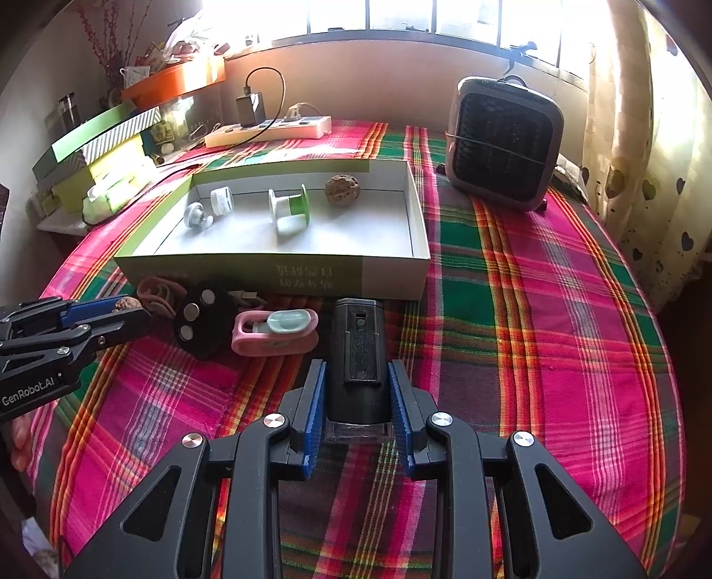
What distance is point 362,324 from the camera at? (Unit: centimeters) Point 362,324 sits about 12.1 centimeters away.
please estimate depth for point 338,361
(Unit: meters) Point 338,361 sits about 0.110 meters away.
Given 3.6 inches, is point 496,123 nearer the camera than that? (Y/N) N.
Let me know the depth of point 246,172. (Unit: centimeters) 25.1 centimeters or so.
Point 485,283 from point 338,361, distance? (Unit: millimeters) ~127 millimeters
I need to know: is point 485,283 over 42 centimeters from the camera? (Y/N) N.
